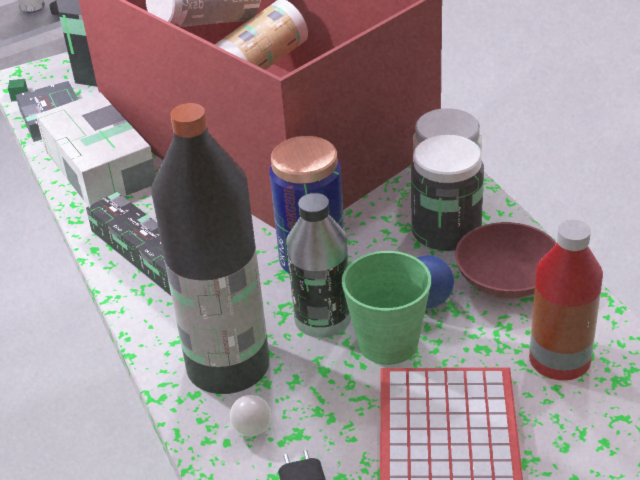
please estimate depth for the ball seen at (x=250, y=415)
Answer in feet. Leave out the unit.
3.5
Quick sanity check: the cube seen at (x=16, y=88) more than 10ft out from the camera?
No
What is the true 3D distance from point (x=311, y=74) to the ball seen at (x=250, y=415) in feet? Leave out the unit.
1.2
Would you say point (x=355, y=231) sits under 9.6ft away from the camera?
Yes
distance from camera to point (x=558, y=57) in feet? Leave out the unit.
9.4
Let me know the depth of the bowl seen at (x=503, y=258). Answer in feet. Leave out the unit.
4.1
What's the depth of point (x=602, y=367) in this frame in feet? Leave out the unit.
3.7
